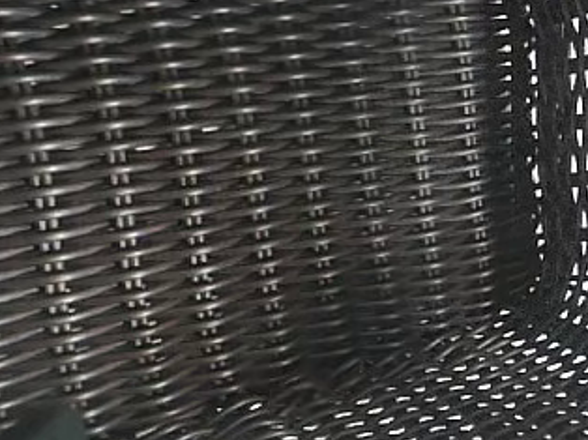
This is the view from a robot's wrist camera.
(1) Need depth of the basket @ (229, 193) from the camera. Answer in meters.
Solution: 0.303 meters
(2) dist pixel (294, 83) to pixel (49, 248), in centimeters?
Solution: 9.2 centimeters
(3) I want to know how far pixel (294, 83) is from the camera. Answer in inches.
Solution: 12.2 inches
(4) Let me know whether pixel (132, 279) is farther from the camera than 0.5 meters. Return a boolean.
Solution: false
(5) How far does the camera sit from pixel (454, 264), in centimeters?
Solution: 35.2 centimeters
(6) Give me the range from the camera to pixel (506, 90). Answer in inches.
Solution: 14.0 inches
